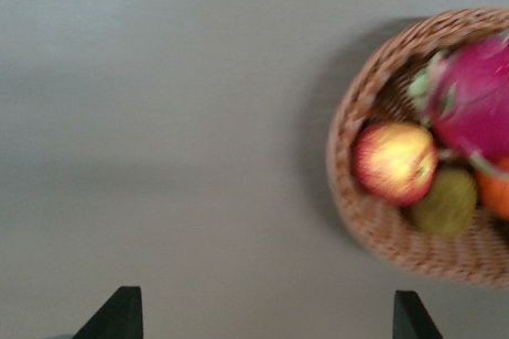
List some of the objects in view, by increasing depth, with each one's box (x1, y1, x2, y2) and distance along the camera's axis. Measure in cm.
1. red yellow apple: [354, 122, 438, 206]; 35.5 cm
2. brown kiwi: [402, 166, 478, 237]; 38.1 cm

